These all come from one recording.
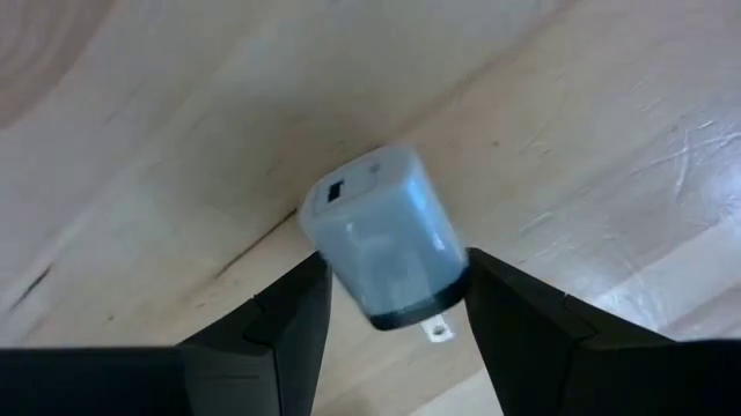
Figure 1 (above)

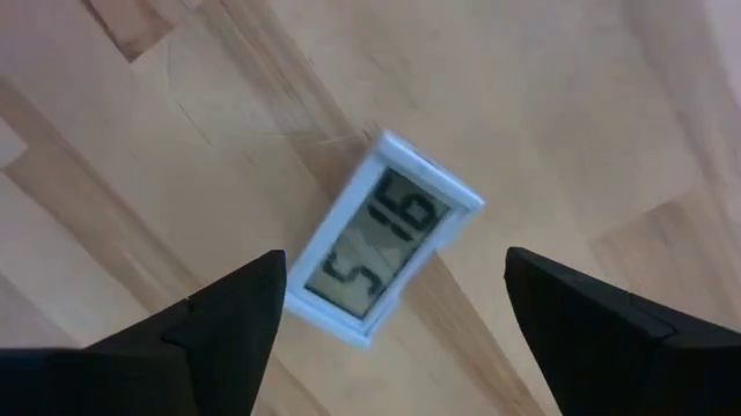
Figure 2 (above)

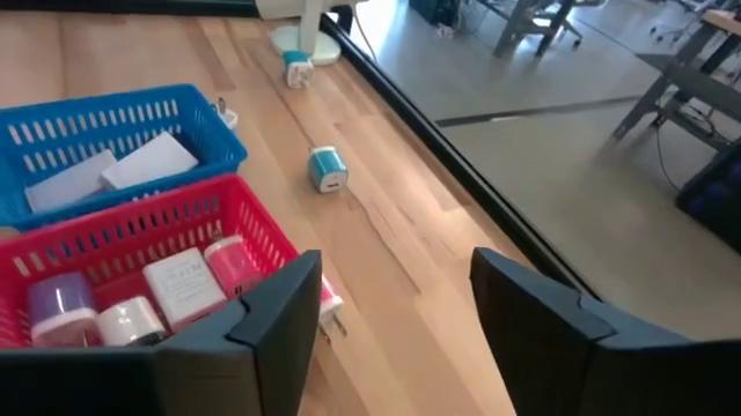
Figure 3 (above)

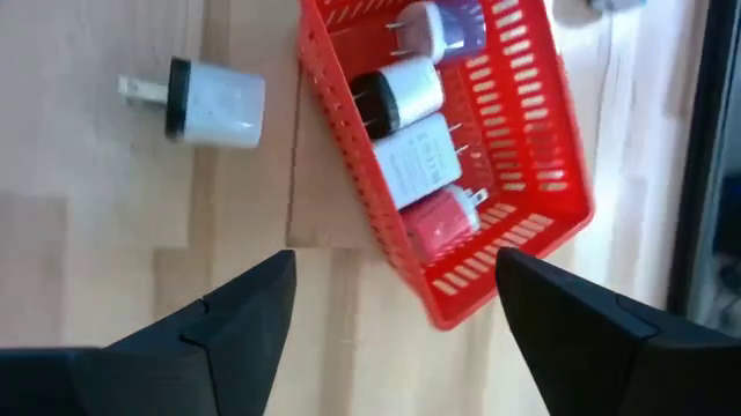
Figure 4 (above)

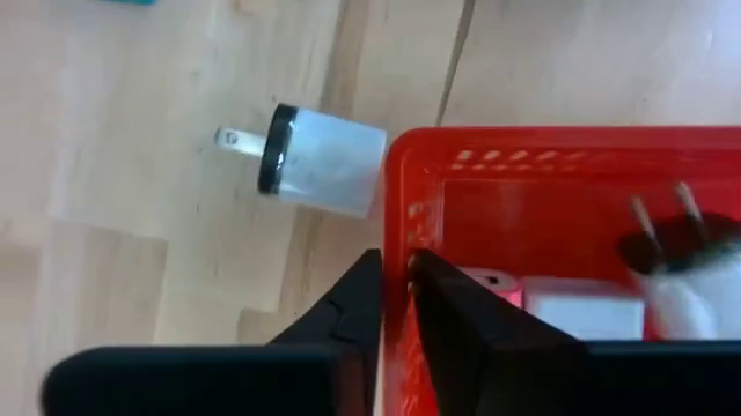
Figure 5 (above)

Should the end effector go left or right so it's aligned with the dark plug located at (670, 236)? right
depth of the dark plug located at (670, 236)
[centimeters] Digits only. 12.9
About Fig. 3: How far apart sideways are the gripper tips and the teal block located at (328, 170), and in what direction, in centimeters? 4.8 left
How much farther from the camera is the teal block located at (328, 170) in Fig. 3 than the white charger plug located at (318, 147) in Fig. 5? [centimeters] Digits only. 23.8
